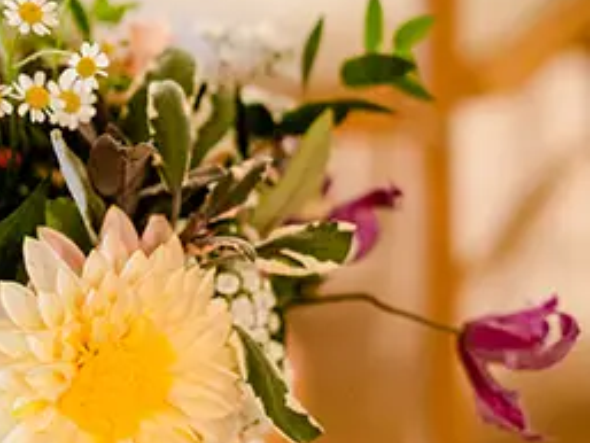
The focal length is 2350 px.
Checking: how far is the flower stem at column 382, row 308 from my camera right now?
79.3 cm

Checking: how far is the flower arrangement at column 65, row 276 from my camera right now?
71.7 cm

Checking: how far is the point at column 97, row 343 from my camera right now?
71.6 cm

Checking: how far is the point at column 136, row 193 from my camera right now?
74.7 cm

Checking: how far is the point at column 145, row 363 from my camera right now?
72.0 cm

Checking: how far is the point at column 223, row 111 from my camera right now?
79.9 cm

